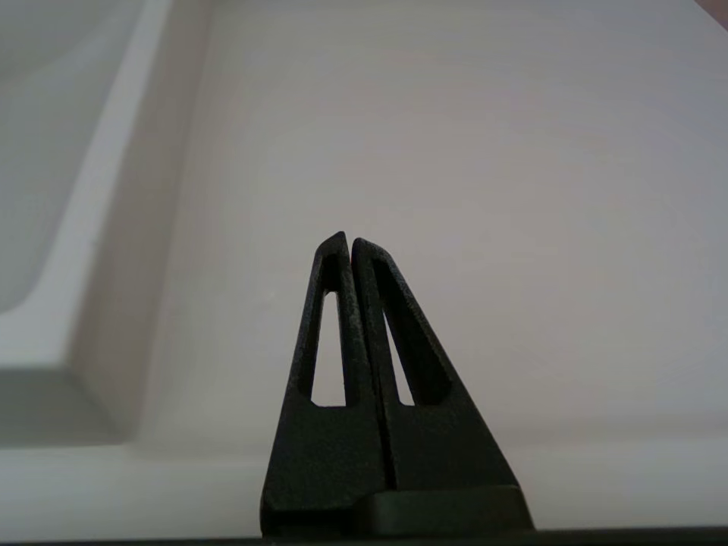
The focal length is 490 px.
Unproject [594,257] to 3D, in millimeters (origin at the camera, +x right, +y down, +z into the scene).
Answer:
(115, -8, 257)

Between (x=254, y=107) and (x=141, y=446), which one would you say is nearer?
(x=141, y=446)

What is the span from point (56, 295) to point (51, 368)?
2.3cm

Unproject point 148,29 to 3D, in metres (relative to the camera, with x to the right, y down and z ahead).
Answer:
(-0.108, -0.122, 0.233)

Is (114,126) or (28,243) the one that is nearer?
(114,126)

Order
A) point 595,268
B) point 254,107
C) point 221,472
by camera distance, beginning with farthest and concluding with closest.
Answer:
1. point 254,107
2. point 595,268
3. point 221,472

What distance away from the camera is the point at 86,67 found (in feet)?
1.112

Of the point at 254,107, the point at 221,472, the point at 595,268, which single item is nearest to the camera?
the point at 221,472

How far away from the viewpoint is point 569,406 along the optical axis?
0.686ft

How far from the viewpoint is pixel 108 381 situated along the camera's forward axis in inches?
6.50

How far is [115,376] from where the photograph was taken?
0.171 meters

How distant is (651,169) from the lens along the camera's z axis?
11.75 inches

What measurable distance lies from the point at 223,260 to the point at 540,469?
0.558 feet

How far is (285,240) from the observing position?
254mm

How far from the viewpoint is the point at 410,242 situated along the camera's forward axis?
0.257m

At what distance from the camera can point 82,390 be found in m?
0.147

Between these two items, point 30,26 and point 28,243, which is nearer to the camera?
point 28,243

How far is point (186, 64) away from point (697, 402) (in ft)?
1.038

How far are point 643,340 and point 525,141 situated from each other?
0.139 m

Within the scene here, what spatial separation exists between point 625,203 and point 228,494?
0.821 feet

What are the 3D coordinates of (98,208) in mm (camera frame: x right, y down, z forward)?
(-94, -23, 163)

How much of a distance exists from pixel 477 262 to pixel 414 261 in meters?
0.031

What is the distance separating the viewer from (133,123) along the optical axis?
0.192 meters
